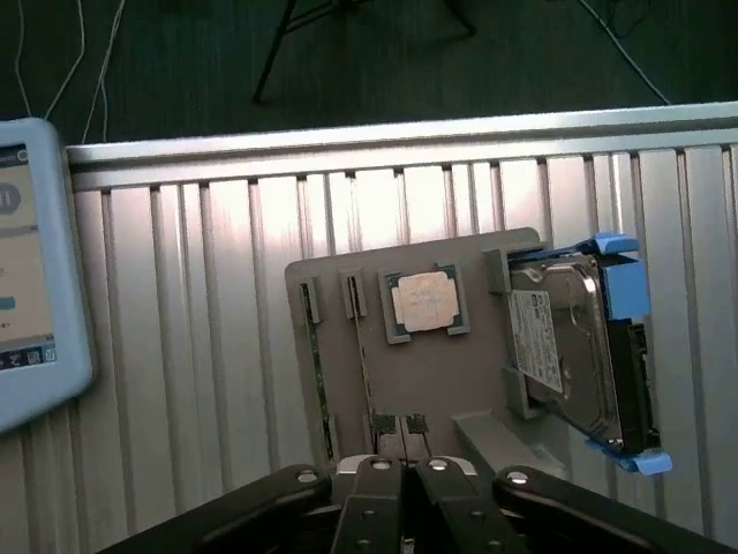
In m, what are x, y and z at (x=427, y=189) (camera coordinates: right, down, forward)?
(0.049, -0.076, 0.373)

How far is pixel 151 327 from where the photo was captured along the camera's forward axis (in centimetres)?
36.5

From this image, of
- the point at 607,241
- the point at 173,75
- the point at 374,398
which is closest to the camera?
the point at 607,241

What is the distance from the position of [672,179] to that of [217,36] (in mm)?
1191

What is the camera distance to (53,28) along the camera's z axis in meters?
1.200

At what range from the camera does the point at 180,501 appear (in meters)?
0.365

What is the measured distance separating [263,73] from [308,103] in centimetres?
13.2

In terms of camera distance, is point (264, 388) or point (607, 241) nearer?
point (607, 241)

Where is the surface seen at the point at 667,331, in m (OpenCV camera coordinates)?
(0.251, 0.041, 0.378)

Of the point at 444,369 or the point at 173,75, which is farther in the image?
the point at 173,75

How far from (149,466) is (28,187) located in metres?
0.234

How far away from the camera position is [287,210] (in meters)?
0.370

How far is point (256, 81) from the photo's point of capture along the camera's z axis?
1188 mm

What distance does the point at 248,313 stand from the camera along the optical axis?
0.368 metres

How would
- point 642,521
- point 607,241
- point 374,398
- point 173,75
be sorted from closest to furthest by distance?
point 642,521 < point 607,241 < point 374,398 < point 173,75

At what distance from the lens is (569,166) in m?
0.376

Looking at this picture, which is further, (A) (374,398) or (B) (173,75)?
(B) (173,75)

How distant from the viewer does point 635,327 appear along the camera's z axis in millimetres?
220

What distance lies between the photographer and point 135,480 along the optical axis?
0.364m

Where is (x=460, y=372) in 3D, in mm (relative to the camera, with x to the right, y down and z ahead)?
(74, 71, 363)

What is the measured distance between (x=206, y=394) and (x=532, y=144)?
337 mm

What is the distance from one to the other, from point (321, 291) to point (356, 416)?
0.102 metres

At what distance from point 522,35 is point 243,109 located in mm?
774
